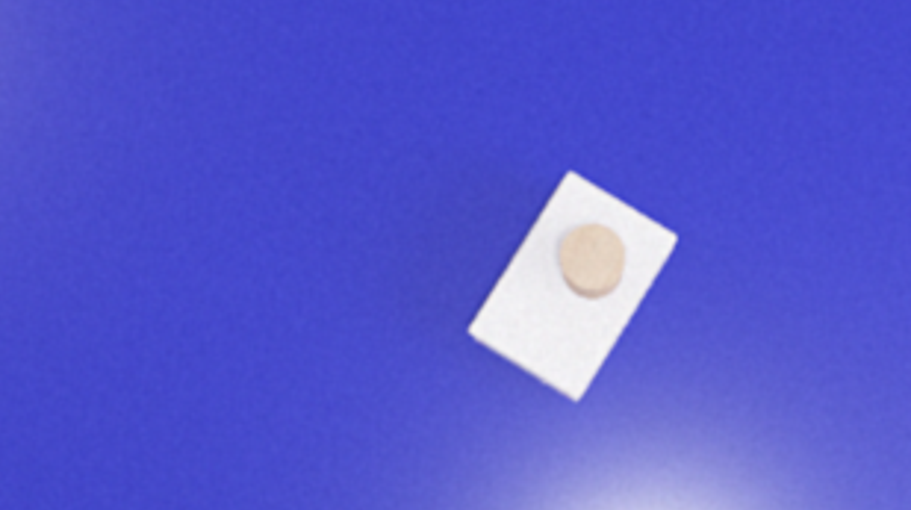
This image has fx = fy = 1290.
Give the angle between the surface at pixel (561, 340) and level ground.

0 degrees.

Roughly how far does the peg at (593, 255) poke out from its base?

2.8 cm.

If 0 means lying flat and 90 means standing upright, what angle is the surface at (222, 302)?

0 degrees.

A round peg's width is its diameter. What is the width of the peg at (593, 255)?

2.0 cm.

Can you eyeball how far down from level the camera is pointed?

80 degrees.

